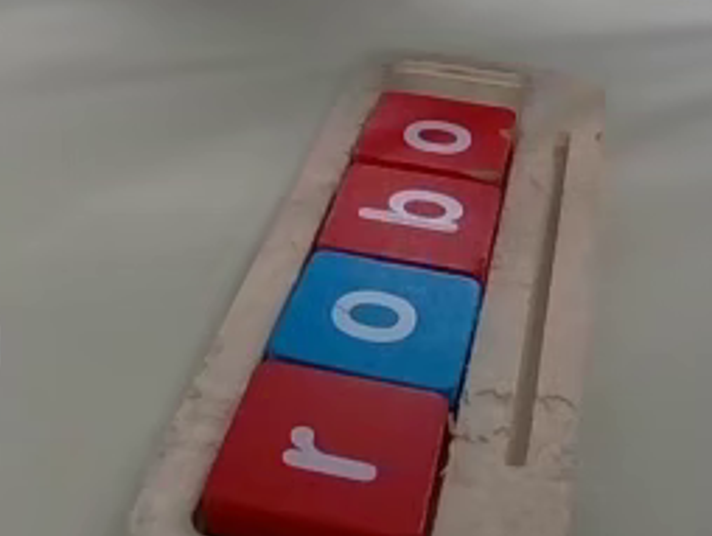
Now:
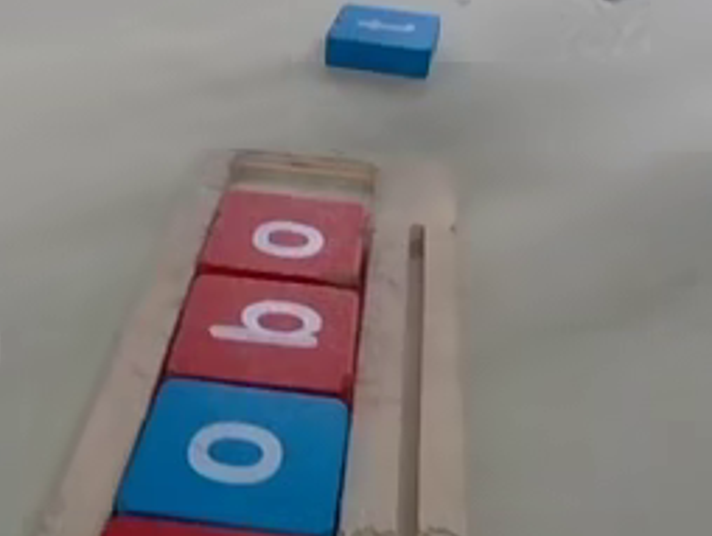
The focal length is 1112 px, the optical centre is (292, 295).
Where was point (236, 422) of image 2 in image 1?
[377, 290]
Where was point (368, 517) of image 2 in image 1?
[491, 380]
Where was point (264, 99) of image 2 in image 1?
[427, 9]
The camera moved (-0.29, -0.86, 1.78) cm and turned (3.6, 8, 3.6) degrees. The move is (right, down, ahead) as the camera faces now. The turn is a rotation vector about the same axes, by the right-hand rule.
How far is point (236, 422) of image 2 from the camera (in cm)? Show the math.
Match in image 1: (377, 290)
Lens distortion: small
Corrected for the turn = (377, 290) rotated by (-3.6, -8, -3.6) degrees = (223, 360)
Shift in y = 360 - 422 = -62 px
Pixels from centre = 360 - 295 = 65 px
Depth = (focal length * move down - pixels from centre * move ahead) / shift = (1112 * (-0.86) - 65 * 1.78) / (-62) = (-956.32 - 115.7) / (-62) = -1072.02 / (-62) = 17.3 cm
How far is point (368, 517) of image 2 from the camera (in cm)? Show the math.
Match in image 1: (491, 380)
Lens distortion: small
Corrected for the turn = (491, 380) rotated by (-3.6, -8, -3.6) degrees = (342, 441)
Shift in y = 441 - 517 = -76 px
Pixels from centre = 441 - 295 = 146 px
Depth = (focal length * move down - pixels from centre * move ahead) / shift = (1112 * (-0.86) - 146 * 1.78) / (-76) = (-956.32 - 259.88) / (-76) = -1216.2 / (-76) = 16.0 cm
